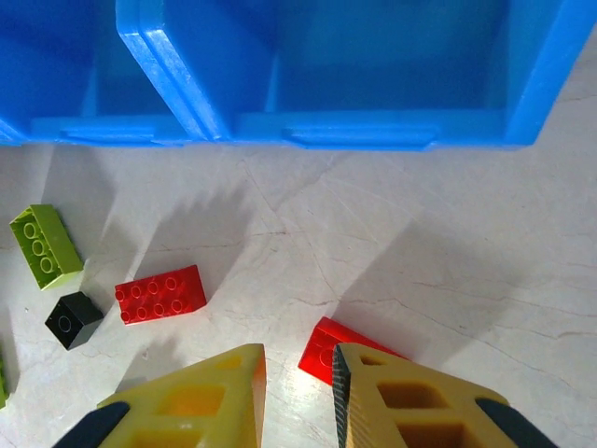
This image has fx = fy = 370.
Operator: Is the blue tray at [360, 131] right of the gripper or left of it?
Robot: Right.
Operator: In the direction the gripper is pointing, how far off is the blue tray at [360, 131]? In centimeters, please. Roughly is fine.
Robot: 11 cm.
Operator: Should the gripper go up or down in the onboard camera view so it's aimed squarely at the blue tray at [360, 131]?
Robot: Up.
